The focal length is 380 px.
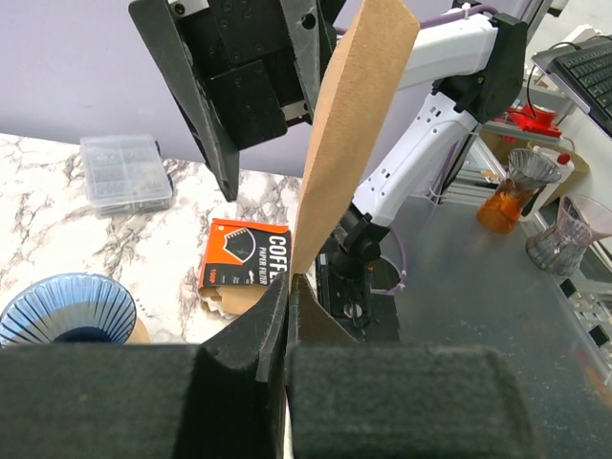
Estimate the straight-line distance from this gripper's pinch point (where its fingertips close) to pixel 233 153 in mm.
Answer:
106

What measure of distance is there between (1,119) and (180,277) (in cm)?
56.5

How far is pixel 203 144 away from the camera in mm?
199

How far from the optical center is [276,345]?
81 mm

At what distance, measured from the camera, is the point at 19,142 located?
75.1cm

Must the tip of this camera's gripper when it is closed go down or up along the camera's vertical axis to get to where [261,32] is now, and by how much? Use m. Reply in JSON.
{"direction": "up", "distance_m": 0.131}

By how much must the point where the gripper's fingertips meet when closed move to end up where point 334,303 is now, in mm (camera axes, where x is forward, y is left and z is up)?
(461, -47, -94)

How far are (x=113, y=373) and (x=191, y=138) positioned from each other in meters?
0.843

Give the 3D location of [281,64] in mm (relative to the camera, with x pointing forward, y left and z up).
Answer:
(220, 16, 100)

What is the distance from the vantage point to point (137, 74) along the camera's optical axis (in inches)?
28.33

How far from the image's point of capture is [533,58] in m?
0.586

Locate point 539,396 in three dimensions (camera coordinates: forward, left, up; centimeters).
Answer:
(57.5, -35.8, -25.2)

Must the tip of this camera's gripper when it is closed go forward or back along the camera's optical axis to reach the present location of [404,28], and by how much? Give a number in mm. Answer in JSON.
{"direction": "back", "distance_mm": 51}

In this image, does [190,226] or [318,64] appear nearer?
[318,64]

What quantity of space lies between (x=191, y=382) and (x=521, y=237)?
3.207ft

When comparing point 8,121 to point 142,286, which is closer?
point 142,286

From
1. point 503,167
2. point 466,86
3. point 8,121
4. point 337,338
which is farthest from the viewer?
point 503,167

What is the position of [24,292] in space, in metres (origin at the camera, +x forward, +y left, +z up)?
(0.302, 0.232, -0.047)

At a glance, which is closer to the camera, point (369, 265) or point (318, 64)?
point (318, 64)

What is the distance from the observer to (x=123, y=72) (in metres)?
0.716

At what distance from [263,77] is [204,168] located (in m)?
0.633

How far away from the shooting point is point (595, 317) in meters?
0.721

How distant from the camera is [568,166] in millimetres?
808

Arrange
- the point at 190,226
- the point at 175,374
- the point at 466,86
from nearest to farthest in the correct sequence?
1. the point at 175,374
2. the point at 466,86
3. the point at 190,226

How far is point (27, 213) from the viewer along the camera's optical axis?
623mm

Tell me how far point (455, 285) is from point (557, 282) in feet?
0.838
